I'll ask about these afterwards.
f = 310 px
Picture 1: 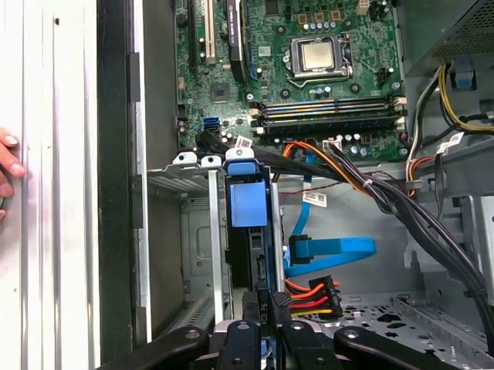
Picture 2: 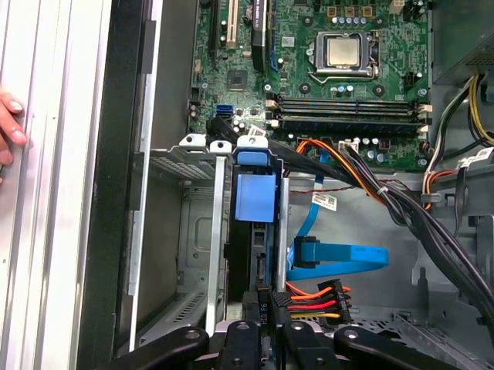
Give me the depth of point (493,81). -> roughly 0.308 metres
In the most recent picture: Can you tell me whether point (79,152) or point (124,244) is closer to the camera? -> point (124,244)
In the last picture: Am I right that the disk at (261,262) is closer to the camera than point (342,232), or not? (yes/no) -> yes
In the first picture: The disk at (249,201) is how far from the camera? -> roughly 0.187 metres
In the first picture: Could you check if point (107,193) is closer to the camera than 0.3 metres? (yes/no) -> yes
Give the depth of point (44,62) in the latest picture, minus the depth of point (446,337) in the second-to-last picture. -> 0.149 metres
